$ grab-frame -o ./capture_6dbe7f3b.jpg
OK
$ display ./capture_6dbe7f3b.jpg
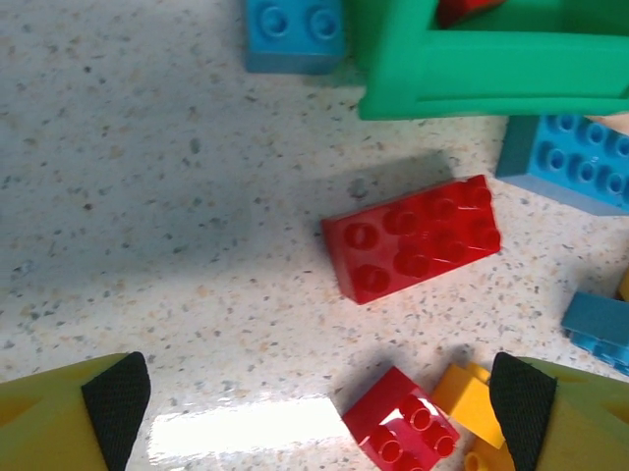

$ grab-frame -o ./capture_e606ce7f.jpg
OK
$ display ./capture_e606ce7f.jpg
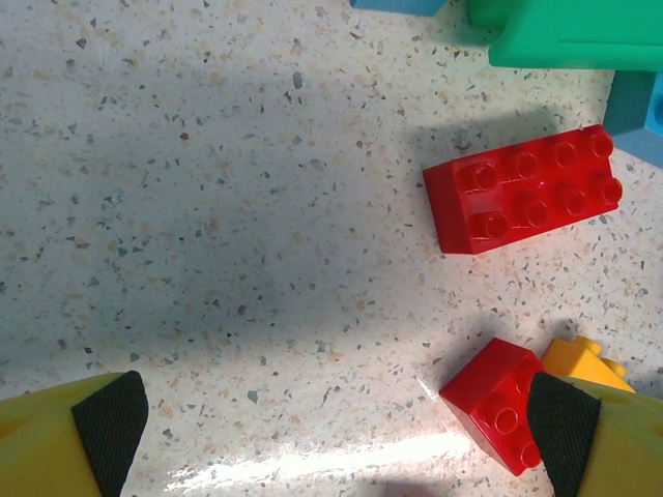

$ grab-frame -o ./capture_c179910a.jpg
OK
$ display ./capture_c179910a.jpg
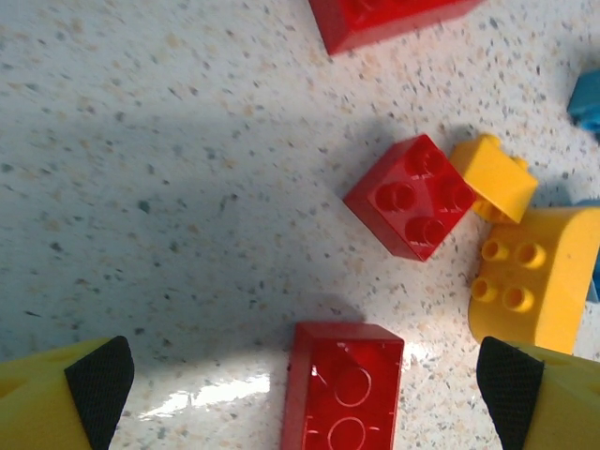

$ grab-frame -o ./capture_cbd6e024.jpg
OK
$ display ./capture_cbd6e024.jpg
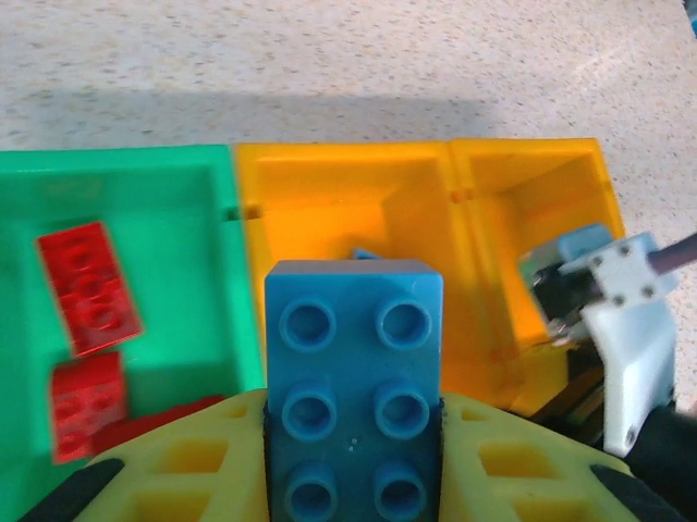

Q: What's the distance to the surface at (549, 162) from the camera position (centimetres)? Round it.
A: 29 cm
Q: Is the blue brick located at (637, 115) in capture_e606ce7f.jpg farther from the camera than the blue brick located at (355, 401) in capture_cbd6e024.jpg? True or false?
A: True
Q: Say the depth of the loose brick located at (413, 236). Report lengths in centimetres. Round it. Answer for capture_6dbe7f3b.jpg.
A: 14 cm
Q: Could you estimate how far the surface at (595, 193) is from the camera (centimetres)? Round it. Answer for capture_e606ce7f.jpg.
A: 14 cm
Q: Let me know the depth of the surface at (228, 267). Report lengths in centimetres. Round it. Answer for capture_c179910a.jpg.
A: 12 cm
